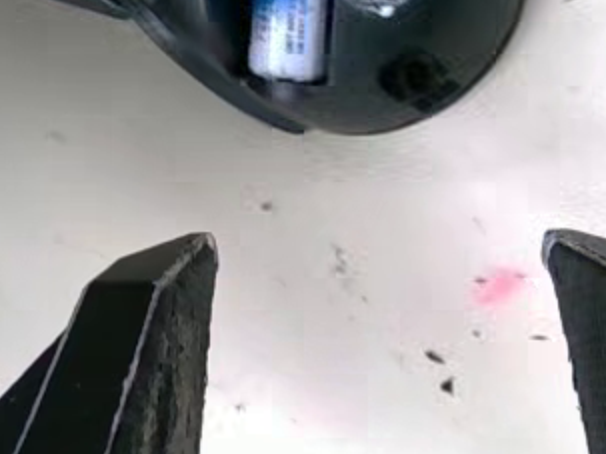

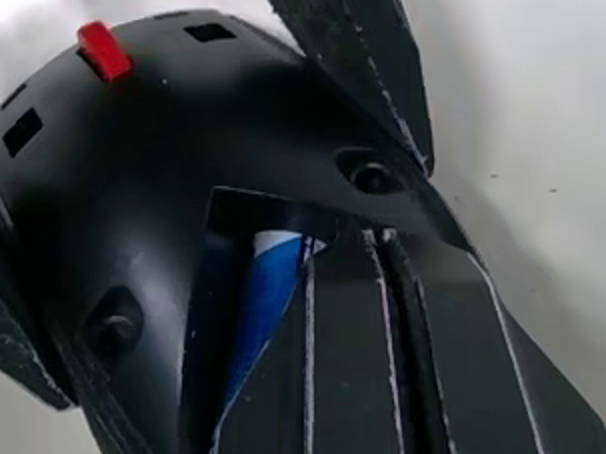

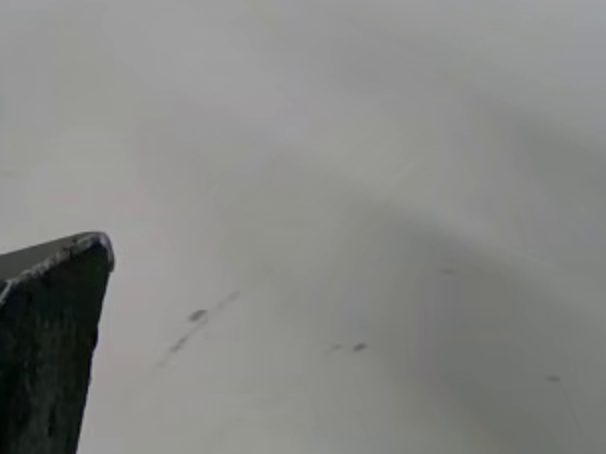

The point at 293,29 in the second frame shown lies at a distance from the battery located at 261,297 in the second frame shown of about 1.9 in.
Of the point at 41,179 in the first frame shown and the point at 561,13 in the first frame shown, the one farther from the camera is the point at 41,179 in the first frame shown.
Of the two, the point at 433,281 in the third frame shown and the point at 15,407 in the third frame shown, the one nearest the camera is the point at 15,407 in the third frame shown.
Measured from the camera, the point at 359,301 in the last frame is 7.2 in away.
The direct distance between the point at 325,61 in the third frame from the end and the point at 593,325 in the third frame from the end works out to 2.1 in.
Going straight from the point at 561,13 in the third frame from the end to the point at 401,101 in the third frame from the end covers 1.2 in.
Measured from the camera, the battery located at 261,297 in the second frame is 3.9 in away.
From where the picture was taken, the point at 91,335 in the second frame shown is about 4.0 in away.
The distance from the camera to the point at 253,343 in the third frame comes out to 7.2 in.
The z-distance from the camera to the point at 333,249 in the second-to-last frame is 3.6 in.
